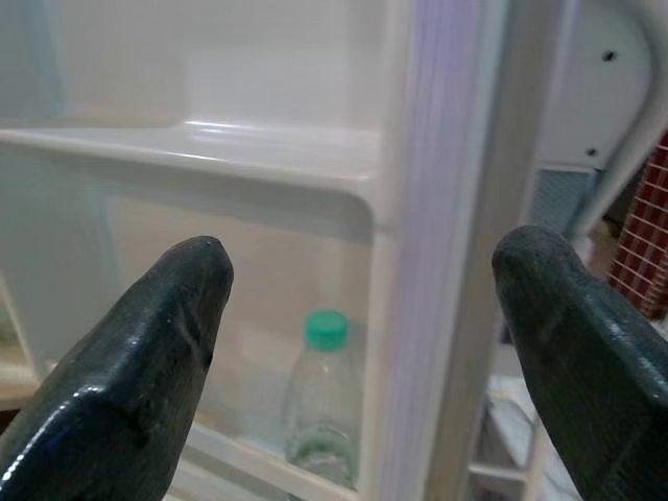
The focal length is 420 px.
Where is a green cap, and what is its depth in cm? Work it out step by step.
Pixel: (326, 324)
Edges: (305, 330), (347, 330)
Size in pixels = 347 - 305 = 42 px
Real size ≈ 2.7 cm
Depth = focal length * real size / size in pixels = 420 * 2.7 / 42 = 27.0 cm
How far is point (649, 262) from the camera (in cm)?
115.6
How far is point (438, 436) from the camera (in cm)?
27.5
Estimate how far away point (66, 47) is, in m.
0.32
